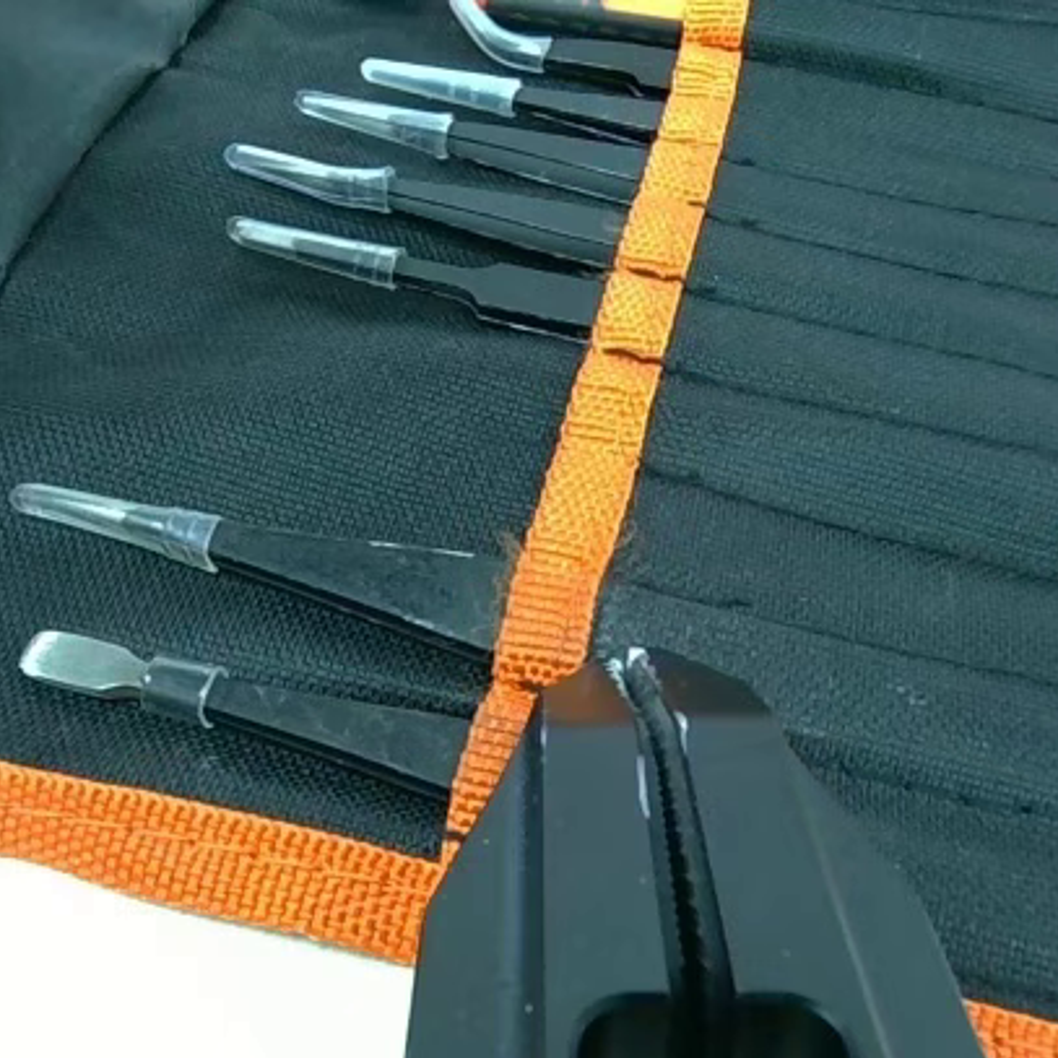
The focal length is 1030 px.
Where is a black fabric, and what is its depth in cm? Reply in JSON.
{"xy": [885, 492], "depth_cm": 11.6}
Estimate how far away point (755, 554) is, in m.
0.11
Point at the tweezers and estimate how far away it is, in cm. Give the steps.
Position in the image: (557, 227)
Edges: (229, 147), (618, 242)
Size in pixels = √((618 − 229)² + (242 − 147)²) = 400 px
Real size ≈ 5.8 cm
Depth = focal length × real size / size in pixels = 1030 × 5.8 / 400 = 14.9 cm
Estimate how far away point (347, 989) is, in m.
0.10
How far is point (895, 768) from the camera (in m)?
0.10
